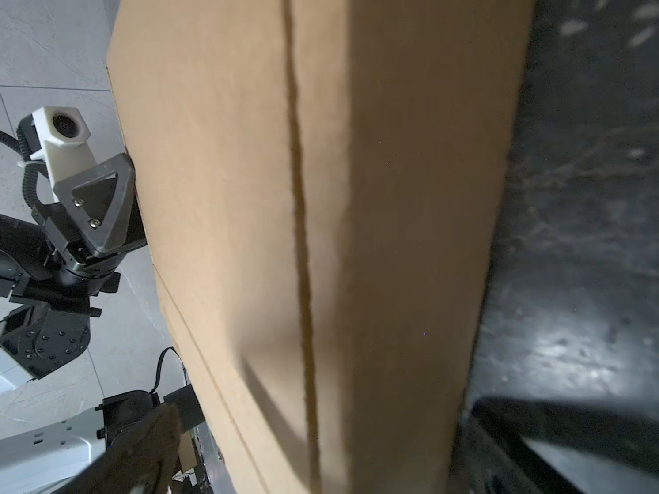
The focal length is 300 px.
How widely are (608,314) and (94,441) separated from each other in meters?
0.532

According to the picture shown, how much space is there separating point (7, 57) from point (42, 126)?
41.3 cm

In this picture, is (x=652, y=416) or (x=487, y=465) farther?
(x=487, y=465)

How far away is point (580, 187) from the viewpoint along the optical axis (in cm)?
6.3

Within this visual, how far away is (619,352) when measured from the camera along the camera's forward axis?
2.52 inches

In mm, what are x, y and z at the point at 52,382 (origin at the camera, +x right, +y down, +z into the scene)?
(-587, 271, 614)

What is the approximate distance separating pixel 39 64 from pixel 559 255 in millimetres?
785

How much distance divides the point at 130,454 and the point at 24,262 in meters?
0.337

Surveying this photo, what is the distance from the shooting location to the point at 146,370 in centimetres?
73.1

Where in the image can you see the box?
(330, 169)

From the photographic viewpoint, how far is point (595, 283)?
0.065 m

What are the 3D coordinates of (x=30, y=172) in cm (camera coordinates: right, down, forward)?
(-29.5, -6.9, 28.7)

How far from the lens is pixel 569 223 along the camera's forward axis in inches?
2.59

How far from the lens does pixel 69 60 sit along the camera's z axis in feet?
1.779

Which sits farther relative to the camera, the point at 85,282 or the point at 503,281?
the point at 85,282

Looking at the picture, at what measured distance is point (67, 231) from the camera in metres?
0.257

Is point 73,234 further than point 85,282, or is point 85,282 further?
point 85,282

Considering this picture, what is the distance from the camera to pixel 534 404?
8.0cm
